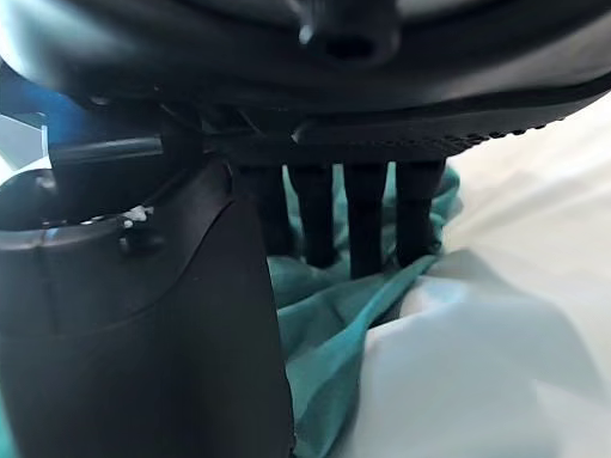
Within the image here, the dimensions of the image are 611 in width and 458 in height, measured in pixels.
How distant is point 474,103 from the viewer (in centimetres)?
6.2

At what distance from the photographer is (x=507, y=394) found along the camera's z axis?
89mm

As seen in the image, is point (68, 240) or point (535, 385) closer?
point (68, 240)

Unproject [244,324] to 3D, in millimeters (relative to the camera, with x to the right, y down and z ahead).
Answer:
(-10, 16, 63)

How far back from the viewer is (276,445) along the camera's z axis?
68 mm

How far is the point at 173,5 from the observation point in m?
0.05

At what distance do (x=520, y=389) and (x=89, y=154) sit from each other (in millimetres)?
105

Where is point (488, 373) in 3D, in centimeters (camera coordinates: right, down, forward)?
(4.7, 3.7, 9.3)

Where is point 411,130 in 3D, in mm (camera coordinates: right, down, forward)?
(20, -19, 68)

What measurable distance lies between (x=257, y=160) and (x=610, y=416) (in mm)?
99

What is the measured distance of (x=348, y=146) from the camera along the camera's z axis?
0.269ft

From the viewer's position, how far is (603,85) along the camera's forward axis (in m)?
0.06

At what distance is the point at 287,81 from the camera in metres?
0.05

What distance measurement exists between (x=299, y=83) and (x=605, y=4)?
4.2cm

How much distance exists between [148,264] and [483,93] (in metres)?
0.06

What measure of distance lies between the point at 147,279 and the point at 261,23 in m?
0.04

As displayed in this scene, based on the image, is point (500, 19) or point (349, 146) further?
point (349, 146)

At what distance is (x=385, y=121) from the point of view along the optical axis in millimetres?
65

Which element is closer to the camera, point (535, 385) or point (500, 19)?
point (500, 19)

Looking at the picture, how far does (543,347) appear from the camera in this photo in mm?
93

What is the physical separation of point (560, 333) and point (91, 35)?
0.12m
